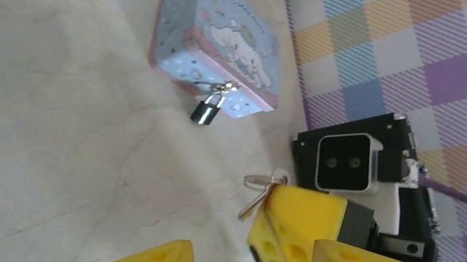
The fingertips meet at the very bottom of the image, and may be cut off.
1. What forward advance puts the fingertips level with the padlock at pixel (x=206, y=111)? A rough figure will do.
0.30 metres
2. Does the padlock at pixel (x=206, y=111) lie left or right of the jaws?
Left
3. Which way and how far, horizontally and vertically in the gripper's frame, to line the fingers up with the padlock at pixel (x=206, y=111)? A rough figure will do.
Left by 0.06 metres, down by 0.07 metres
